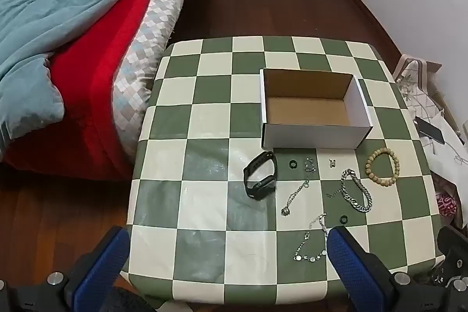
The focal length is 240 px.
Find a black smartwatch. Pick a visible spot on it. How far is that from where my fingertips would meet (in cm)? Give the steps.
Where the fingertips would meet: pixel (226, 219), depth ≈ 13.1 cm
Black smartwatch: pixel (260, 189), depth ≈ 33.5 cm
Ahead = object depth − fingertip depth = 33.5 − 13.1 = 20.4 cm
Right of the fingertips ≈ 4.8 cm
Down from the fingertips ≈ 1.1 cm
Distance = √(ahead² + right² + down²) = √(20.4² + 4.8² + 1.1²) = 21.0 cm
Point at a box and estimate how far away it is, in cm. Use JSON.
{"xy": [308, 107], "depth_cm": 42.7}
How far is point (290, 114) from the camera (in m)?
0.42
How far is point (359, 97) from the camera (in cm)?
35.8
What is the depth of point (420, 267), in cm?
27.2
